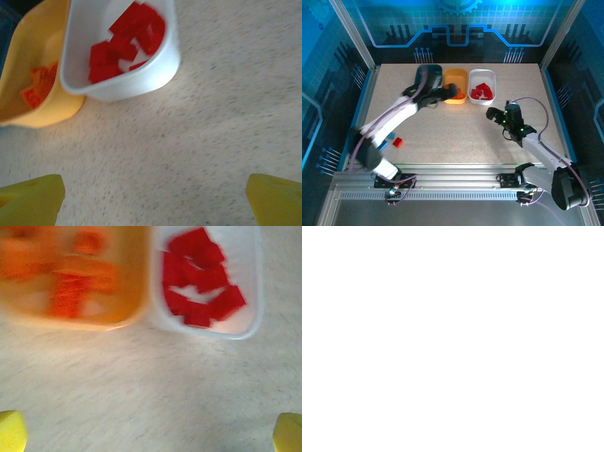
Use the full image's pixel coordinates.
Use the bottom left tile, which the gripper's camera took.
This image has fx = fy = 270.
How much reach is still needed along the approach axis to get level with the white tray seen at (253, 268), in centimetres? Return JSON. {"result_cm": 29.3}
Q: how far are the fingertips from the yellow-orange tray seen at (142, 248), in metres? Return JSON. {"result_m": 0.231}
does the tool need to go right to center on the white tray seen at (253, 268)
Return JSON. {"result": true}
